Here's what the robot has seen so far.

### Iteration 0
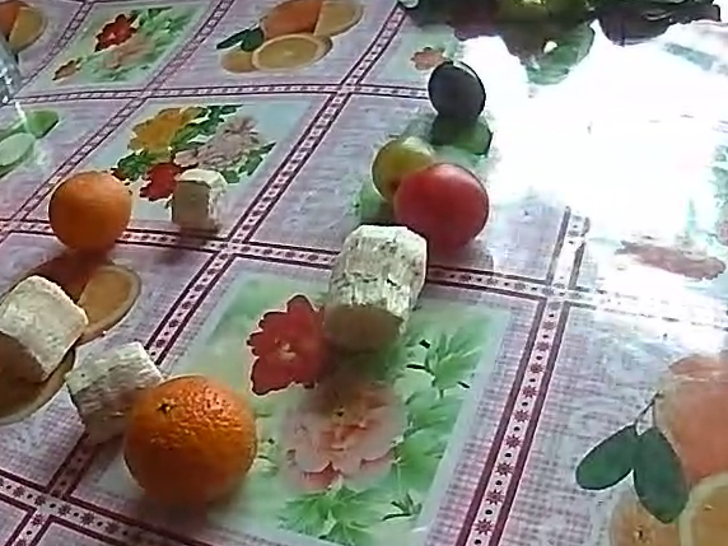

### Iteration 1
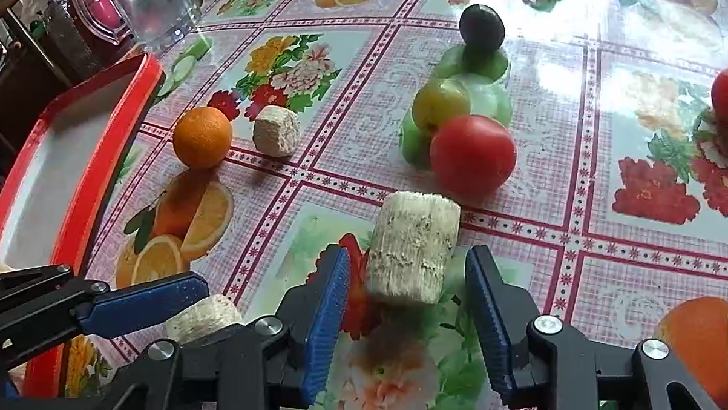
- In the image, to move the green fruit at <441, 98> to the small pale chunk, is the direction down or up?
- Down.
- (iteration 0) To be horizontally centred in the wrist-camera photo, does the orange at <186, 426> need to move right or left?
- Right.
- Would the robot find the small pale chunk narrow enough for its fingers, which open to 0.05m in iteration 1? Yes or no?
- Yes.
